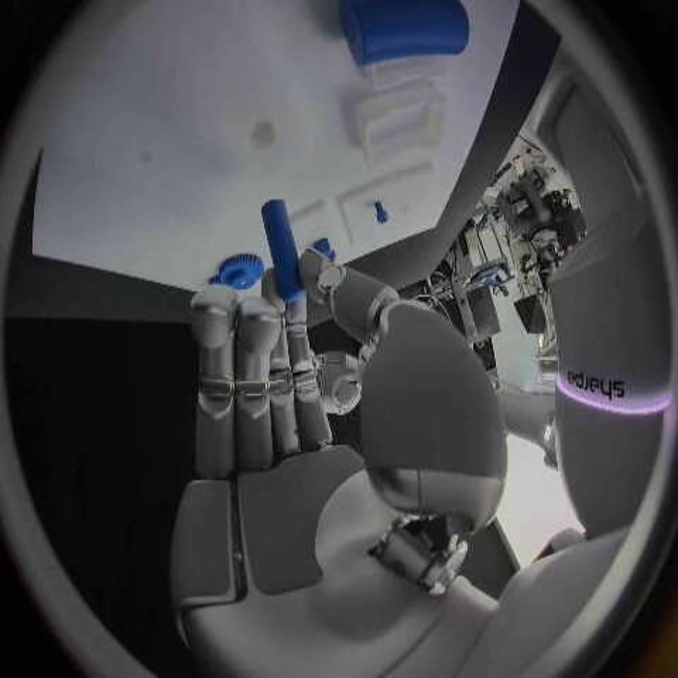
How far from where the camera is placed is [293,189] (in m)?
0.153

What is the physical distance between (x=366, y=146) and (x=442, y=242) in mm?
351

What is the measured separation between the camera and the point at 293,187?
150 millimetres

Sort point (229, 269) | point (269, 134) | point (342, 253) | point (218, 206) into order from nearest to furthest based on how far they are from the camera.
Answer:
point (269, 134) → point (218, 206) → point (229, 269) → point (342, 253)

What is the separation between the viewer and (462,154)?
150 mm

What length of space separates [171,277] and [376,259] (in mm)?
361

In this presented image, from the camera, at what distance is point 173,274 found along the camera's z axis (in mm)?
178

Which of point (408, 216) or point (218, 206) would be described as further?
point (408, 216)

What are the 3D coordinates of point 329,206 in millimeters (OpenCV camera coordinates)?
(-5, -116, 192)

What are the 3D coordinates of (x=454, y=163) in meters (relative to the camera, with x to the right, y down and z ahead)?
(0.143, -0.167, 0.163)

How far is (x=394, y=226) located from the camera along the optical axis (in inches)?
10.74

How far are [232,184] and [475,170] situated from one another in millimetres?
297

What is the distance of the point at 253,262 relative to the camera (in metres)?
0.221

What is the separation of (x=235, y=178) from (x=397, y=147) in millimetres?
144

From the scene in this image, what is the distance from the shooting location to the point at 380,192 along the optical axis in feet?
0.630

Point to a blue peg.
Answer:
(281, 250)

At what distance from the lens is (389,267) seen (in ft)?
1.459

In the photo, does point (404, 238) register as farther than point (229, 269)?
Yes

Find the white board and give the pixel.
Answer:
[156,157]
